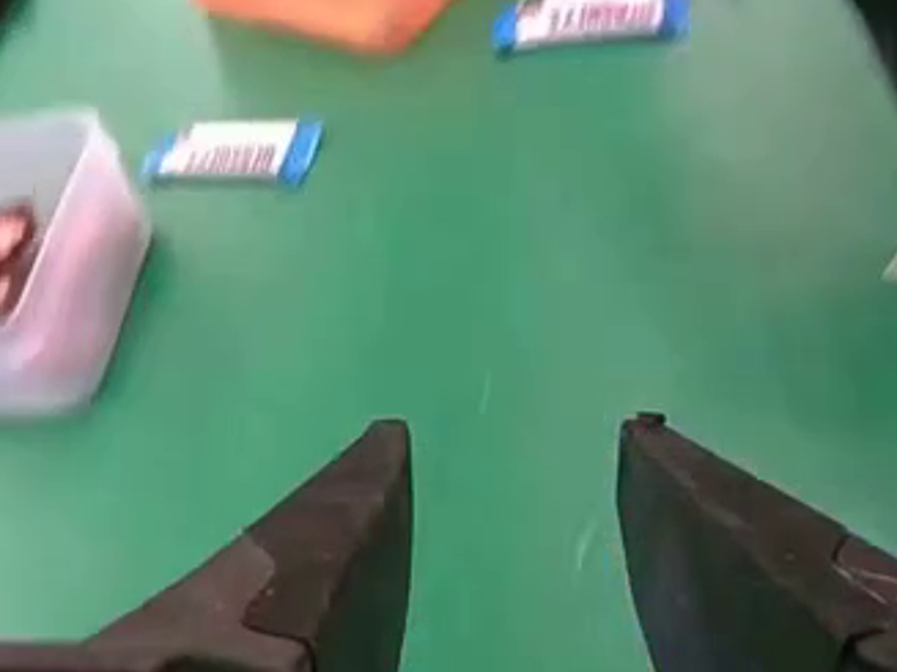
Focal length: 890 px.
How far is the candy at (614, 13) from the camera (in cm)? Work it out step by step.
Physical span: about 9.5 cm
Opposite edges: (495, 23), (689, 7)
Span in the image = sqrt((689 - 495)^2 + (23 - 7)^2) = 195 px
Distance = focal length * physical span / span in the image = 890 * 9.5 / 195 = 43.4 cm
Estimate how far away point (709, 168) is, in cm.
36.9
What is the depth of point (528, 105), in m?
0.420
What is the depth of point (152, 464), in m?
0.358
